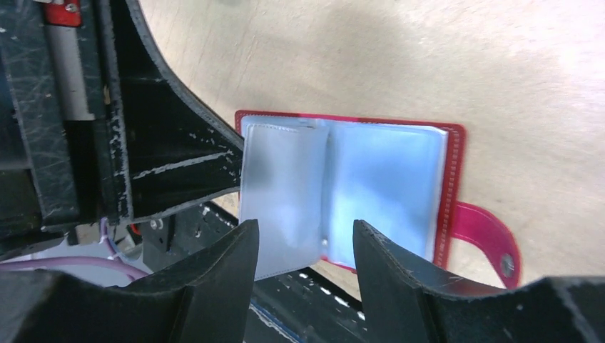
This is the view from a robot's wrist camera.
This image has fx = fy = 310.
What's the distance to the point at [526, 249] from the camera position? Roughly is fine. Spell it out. Fifteen centimetres.
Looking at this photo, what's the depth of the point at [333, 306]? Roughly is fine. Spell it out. Twenty-three centimetres.
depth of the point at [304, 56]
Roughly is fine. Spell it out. Twenty centimetres.
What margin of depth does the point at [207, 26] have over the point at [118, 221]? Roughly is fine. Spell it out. Ten centimetres.
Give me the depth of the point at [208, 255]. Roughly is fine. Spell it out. Nine centimetres.
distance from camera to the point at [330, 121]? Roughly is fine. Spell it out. Nineteen centimetres.
